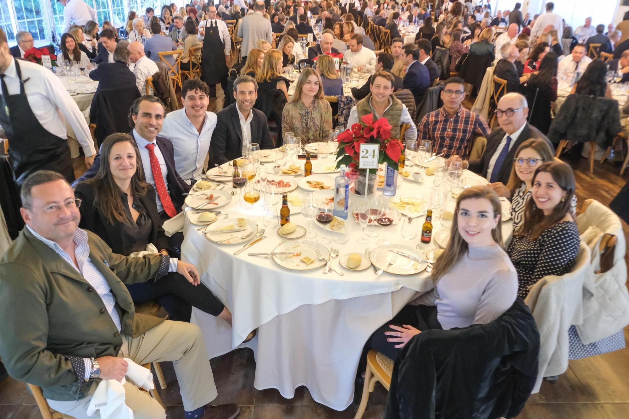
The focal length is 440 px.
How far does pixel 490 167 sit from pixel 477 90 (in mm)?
5373

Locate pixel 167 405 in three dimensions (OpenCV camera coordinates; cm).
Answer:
(-73, 98, 219)

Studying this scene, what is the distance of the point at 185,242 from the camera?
2.25m

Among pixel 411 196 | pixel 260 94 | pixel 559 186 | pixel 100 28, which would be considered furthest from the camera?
pixel 100 28

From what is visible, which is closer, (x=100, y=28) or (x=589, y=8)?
(x=100, y=28)

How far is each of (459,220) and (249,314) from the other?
103 centimetres

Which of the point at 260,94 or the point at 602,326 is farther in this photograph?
the point at 260,94

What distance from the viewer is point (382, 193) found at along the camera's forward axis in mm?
2541

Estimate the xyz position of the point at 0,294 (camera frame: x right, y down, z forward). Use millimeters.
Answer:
(-1045, 284, 1454)

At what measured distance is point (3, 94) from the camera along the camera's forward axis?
9.82 feet

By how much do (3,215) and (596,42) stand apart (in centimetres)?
916

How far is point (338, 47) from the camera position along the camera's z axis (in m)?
7.21

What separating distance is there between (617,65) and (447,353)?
22.7 ft

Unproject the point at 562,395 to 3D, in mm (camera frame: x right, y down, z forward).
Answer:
(1277, 962, 2254)

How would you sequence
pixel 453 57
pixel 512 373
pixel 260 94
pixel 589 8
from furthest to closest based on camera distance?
1. pixel 589 8
2. pixel 453 57
3. pixel 260 94
4. pixel 512 373

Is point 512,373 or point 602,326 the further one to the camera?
point 602,326

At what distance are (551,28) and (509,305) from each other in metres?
8.79

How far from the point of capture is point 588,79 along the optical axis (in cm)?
454

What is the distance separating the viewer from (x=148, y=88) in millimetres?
5152

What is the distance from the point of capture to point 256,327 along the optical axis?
201 centimetres

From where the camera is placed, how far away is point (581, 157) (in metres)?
5.54

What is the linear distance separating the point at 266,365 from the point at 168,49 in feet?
21.8

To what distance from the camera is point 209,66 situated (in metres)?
7.62
